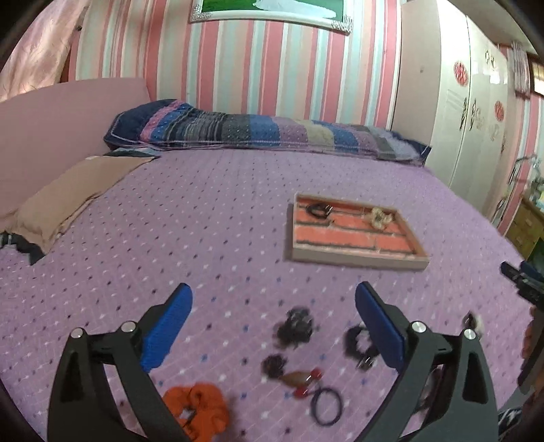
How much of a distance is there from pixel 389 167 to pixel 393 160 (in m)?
0.220

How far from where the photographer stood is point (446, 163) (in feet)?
4.013

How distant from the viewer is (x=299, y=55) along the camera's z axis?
131.1 centimetres

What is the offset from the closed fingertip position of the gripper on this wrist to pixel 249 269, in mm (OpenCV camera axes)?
(-42, 50, 250)

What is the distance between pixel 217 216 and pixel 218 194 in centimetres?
12.7

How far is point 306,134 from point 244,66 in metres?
0.901

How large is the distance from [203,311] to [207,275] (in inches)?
3.02

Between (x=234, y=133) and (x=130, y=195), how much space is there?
69.5cm

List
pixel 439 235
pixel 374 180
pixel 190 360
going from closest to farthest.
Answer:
pixel 190 360
pixel 439 235
pixel 374 180

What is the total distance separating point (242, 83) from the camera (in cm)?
143.6

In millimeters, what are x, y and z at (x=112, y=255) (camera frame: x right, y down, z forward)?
(-347, 71, 354)

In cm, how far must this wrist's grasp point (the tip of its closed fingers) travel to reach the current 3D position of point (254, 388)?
18.5

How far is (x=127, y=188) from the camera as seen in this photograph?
621mm

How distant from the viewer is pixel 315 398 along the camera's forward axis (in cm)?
18.9

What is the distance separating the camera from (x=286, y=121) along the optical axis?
50.97 inches

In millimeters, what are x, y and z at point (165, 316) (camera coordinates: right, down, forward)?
(-48, 42, 78)

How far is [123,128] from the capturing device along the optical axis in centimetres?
97.5

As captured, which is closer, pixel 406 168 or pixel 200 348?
pixel 200 348

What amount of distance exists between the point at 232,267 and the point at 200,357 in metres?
0.184

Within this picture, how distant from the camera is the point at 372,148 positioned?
46.53 inches

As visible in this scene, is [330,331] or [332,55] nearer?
[330,331]

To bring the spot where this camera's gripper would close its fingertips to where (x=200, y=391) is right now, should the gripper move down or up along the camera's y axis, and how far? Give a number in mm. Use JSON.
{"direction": "down", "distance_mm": 142}

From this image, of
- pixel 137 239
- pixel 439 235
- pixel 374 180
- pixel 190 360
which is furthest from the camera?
pixel 374 180

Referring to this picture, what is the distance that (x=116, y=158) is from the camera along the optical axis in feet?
2.577

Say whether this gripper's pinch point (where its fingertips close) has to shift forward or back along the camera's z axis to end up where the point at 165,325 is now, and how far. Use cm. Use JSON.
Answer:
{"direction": "back", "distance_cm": 5.4}

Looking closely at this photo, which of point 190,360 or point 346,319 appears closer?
point 190,360

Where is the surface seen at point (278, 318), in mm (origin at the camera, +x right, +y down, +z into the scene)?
(10, 145, 295)
